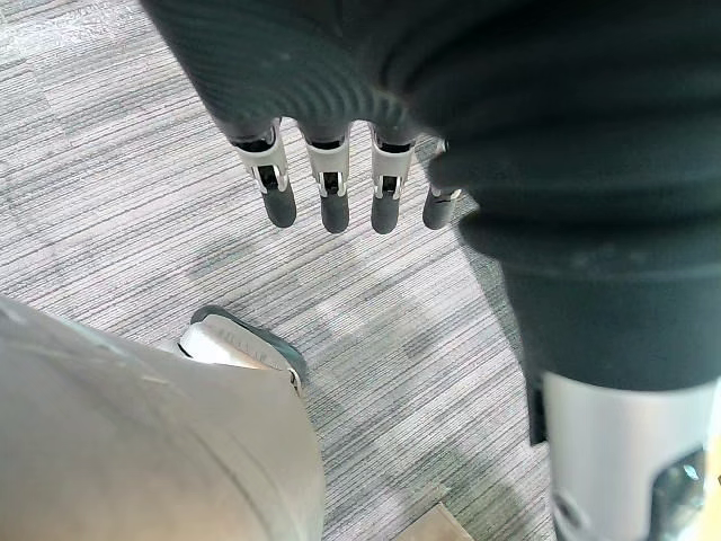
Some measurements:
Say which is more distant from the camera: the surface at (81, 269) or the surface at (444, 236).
surface at (444, 236)
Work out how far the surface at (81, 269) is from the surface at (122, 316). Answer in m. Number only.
0.081
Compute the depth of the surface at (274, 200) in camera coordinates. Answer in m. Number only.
0.167
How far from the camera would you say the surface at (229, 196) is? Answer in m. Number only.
0.512
